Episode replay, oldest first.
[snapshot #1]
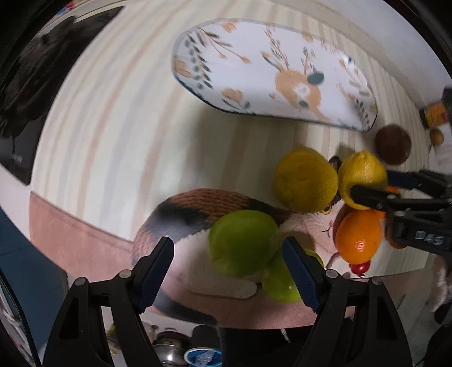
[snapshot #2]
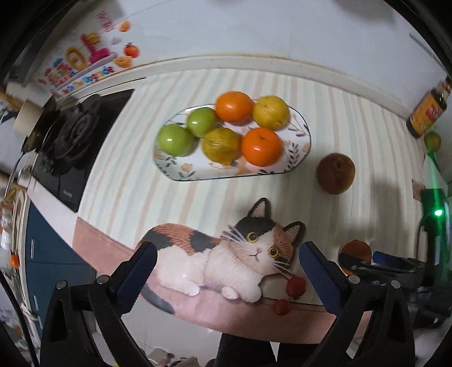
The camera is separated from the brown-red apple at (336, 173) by 207 mm.
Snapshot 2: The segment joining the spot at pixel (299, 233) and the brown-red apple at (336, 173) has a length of 104 mm.
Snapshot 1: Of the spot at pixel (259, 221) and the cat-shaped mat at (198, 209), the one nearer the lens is the spot at pixel (259, 221).
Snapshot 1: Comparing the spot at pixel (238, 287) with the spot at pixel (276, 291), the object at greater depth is the spot at pixel (238, 287).
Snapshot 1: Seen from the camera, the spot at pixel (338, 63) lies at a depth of 155 mm.
